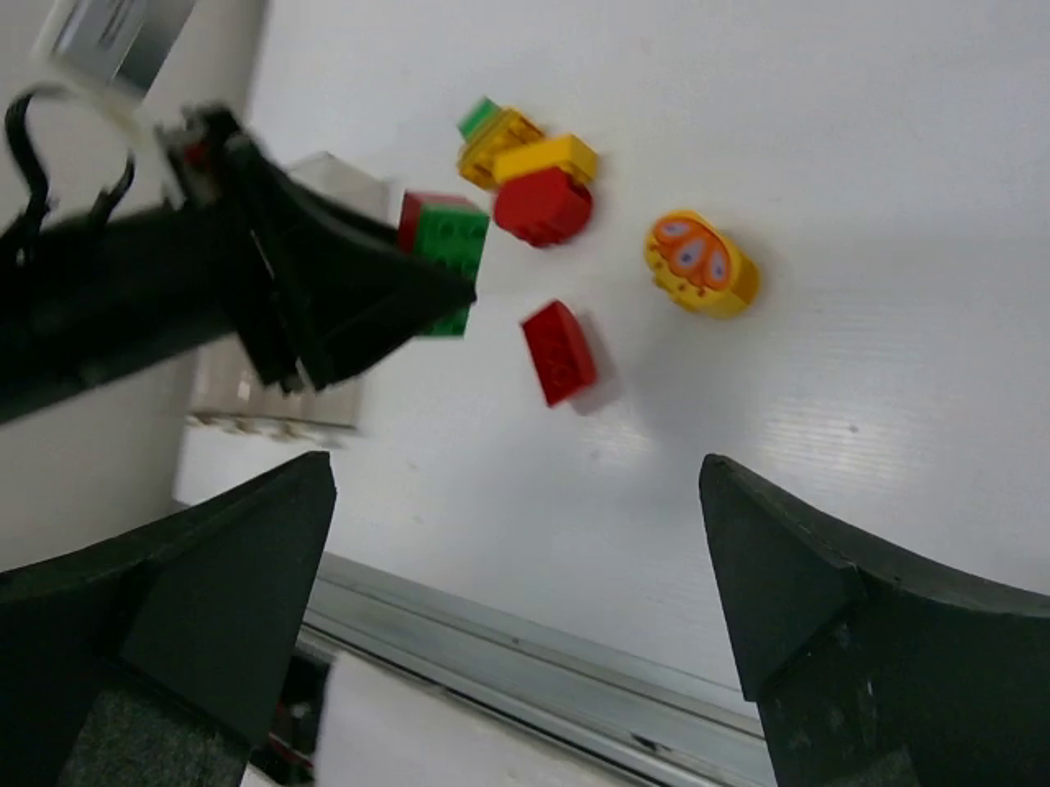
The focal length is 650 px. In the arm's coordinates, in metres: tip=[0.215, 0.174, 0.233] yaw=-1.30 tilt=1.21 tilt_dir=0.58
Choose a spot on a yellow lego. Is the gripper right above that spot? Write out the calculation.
Yellow lego: pixel (566, 151)
Where the gripper would land: (811, 509)
Gap right in the image ≈ -0.117 m
Gap up in the image ≈ 0.225 m
Image right, in the arm's axes = (cos(yaw), sin(yaw)) = (cos(-1.30), sin(-1.30)) = (0.267, -0.964)
Image up, in the arm's axes = (-sin(yaw), cos(yaw)) = (0.964, 0.267)
Move = gap right × image right + gap up × image up = -0.117 × (0.267, -0.964) + 0.225 × (0.964, 0.267) = (0.186, 0.173) m
New position = tip + move = (0.215, 0.174) + (0.186, 0.173) = (0.401, 0.347) m
Length of the move = √(0.186² + 0.173²) = 0.254 m
Lined up (within 0.02 m)? 0.254 ≥ 0.02, so no
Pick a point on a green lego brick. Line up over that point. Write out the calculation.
Green lego brick: pixel (486, 110)
Where the gripper would land: (811, 509)
Gap right in the image ≈ -0.186 m
Gap up in the image ≈ 0.284 m
Image right, in the arm's axes = (cos(yaw), sin(yaw)) = (cos(-1.30), sin(-1.30)) = (0.267, -0.964)
Image up, in the arm's axes = (-sin(yaw), cos(yaw)) = (0.964, 0.267)
Move = gap right × image right + gap up × image up = -0.186 × (0.267, -0.964) + 0.284 × (0.964, 0.267) = (0.224, 0.255) m
New position = tip + move = (0.215, 0.174) + (0.224, 0.255) = (0.439, 0.429) m
Length of the move = √(0.224² + 0.255²) = 0.339 m
Lined up already (within 0.02 m)? 0.339 ≥ 0.02, so no
